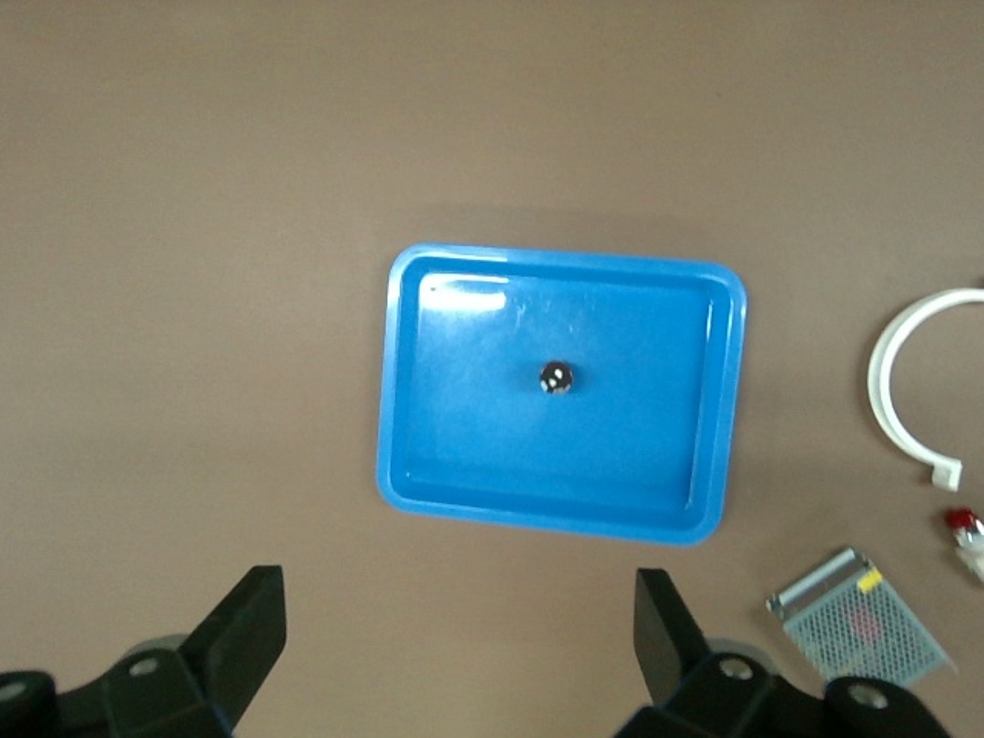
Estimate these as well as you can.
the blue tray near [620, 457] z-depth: 23 inches
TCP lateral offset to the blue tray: right by 5 inches
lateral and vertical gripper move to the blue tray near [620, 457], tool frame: right by 5 inches / down by 2 inches
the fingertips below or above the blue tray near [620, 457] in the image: below
